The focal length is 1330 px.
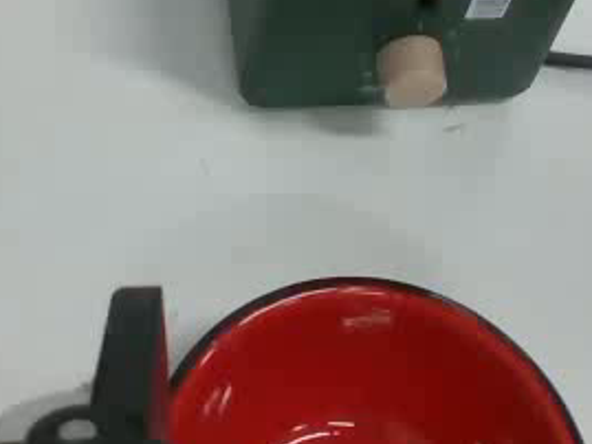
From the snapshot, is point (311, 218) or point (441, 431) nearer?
point (441, 431)

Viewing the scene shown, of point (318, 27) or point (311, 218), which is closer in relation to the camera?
point (318, 27)

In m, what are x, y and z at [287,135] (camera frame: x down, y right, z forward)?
(-0.039, -0.004, 0.587)

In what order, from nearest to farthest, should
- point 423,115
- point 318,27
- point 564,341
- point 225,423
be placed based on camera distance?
point 225,423 < point 318,27 < point 564,341 < point 423,115

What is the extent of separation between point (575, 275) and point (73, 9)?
0.827 feet

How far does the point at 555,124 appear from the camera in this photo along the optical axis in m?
0.613

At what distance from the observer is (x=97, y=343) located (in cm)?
52.9

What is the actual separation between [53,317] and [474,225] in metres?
0.185

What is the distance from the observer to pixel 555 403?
48.3cm

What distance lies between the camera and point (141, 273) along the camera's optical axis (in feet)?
1.789

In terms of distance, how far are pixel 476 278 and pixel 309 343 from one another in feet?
0.352

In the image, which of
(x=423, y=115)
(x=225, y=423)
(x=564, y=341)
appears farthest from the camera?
(x=423, y=115)

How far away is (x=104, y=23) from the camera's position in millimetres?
599

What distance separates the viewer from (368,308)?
1.598ft

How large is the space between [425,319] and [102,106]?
18.2 centimetres

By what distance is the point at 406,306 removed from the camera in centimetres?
48.6

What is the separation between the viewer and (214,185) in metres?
0.571

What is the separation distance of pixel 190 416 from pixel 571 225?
20.8 cm

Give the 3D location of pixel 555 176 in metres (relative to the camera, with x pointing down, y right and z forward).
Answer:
(-0.020, 0.115, 0.600)

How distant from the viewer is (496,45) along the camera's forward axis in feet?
1.836

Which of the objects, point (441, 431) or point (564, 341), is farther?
point (564, 341)

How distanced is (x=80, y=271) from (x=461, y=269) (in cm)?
16.1

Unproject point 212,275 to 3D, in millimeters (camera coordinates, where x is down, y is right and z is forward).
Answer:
(22, -35, 551)
